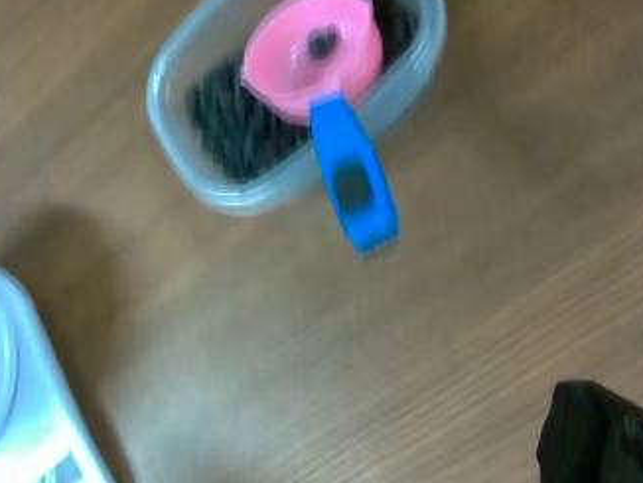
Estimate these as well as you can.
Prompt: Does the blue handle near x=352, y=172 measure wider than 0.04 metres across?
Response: Nope

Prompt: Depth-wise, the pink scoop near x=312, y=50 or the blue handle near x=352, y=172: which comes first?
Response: Closer: the blue handle

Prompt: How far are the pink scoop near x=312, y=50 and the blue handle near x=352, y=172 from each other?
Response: I'd say 10.8 centimetres.

